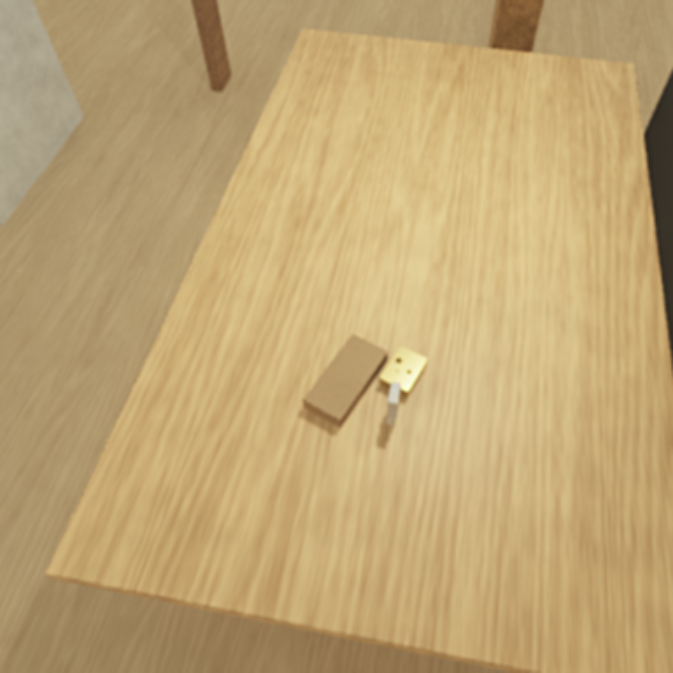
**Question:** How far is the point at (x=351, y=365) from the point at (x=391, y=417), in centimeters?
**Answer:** Approx. 11 centimeters

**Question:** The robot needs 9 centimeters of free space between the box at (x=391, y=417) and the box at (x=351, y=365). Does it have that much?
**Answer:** No

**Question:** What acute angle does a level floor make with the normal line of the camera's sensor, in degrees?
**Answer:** Approx. 55 deg

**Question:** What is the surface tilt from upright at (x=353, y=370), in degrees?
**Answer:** Approx. 90 deg

